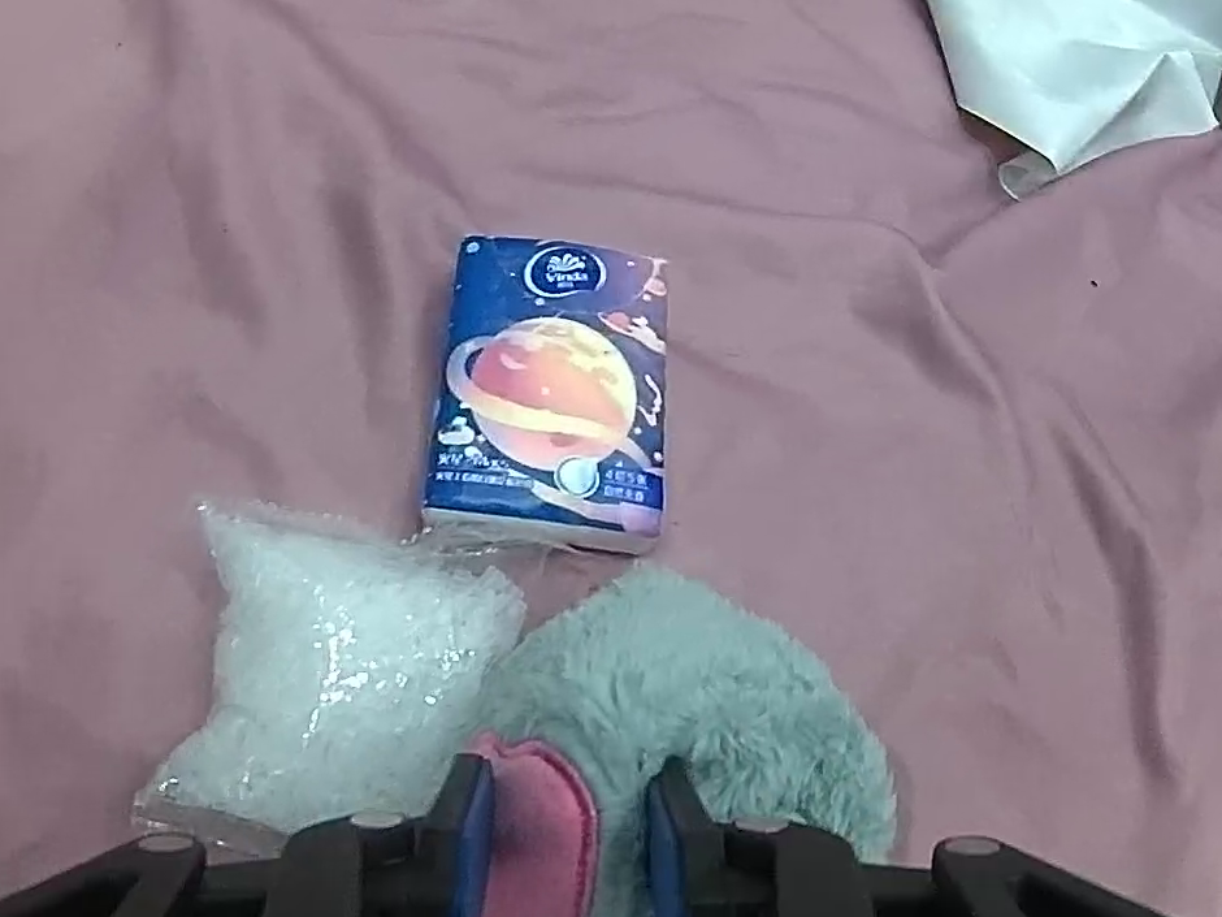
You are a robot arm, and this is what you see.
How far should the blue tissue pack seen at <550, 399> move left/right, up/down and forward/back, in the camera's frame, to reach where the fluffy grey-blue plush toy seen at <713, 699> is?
0.03m to the right, 0.06m down and 0.06m back

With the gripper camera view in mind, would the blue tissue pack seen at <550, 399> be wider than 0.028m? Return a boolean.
true

